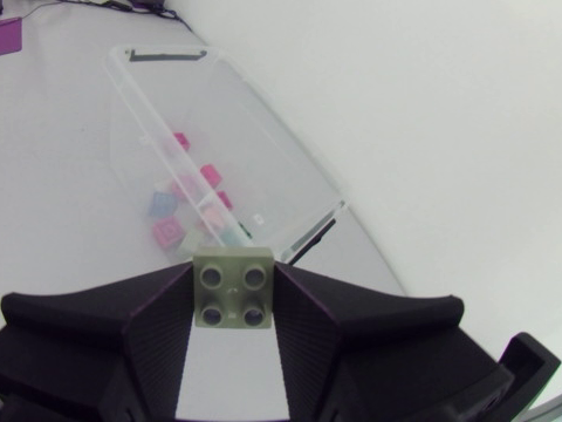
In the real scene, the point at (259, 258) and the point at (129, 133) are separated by 23.0 centimeters, point to point.
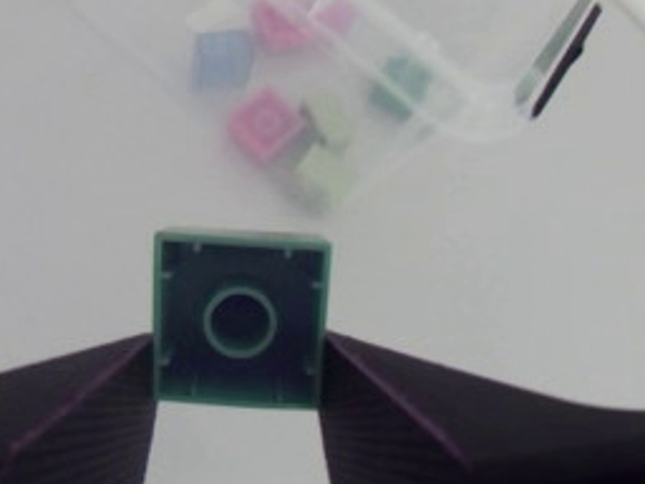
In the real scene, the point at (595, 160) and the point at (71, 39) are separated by 39.7 centimeters, point to point.
